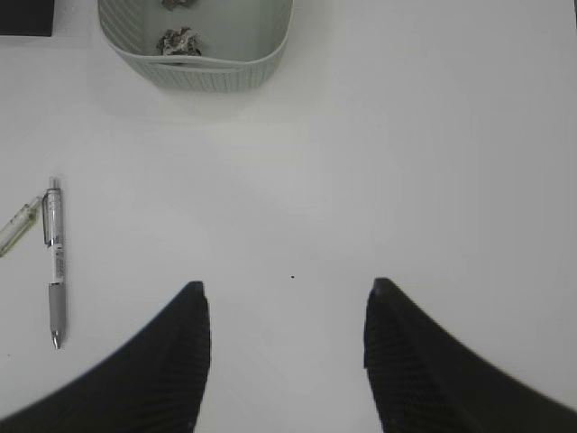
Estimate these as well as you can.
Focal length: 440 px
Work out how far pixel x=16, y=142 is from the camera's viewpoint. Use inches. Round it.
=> Approximately 16 inches.
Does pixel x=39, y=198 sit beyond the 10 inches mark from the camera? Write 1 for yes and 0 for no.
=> 1
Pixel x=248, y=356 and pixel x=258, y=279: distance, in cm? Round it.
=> Estimated: 7 centimetres.
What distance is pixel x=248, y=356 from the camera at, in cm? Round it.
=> The camera is 40 centimetres from pixel x=248, y=356.
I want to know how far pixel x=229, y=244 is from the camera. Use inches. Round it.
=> It's roughly 16 inches from the lens.
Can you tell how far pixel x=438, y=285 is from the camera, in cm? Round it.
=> That's 42 centimetres.
